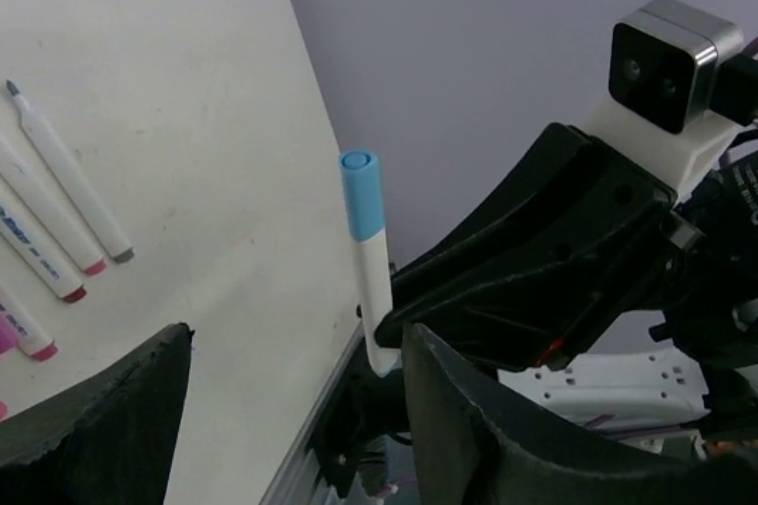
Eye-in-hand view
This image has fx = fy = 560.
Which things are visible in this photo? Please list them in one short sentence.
The photo shows several marker pens, a white tabletop, black robotic grippers and a small camera.
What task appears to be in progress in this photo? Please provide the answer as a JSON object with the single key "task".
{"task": "handling marker pens with robotic grippers"}
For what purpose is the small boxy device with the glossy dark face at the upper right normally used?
Capturing images
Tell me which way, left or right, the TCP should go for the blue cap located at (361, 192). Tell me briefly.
That's right.
